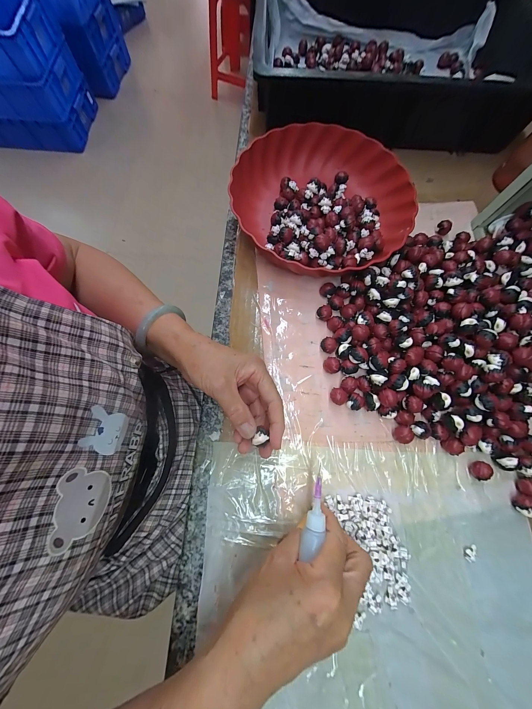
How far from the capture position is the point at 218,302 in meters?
0.329

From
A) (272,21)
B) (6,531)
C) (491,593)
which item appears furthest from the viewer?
(272,21)

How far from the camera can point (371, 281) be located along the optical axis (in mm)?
302

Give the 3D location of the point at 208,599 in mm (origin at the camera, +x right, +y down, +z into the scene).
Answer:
(-56, 238, 234)

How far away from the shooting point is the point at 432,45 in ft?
1.730

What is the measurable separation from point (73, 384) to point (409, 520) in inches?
13.42

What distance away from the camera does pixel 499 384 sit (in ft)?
0.870

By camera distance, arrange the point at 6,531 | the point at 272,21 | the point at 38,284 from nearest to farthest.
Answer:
1. the point at 6,531
2. the point at 38,284
3. the point at 272,21

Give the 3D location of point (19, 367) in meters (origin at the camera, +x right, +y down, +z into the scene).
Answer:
(-0.155, 0.008, 0.151)

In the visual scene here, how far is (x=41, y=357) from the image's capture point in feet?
0.546

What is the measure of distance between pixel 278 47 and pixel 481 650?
930mm

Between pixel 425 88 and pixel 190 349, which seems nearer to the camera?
pixel 190 349

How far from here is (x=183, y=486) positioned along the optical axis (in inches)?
12.49

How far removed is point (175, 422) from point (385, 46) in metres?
0.841

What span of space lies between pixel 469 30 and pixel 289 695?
111.0cm

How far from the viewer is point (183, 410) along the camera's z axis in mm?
331

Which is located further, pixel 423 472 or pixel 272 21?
pixel 272 21

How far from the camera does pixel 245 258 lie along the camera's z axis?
0.348 m

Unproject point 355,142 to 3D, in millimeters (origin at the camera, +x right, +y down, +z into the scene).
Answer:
(136, -324, 368)

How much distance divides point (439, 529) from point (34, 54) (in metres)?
2.343

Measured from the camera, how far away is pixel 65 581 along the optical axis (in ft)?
0.540

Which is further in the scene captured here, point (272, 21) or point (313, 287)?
point (272, 21)

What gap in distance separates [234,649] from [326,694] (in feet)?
0.461
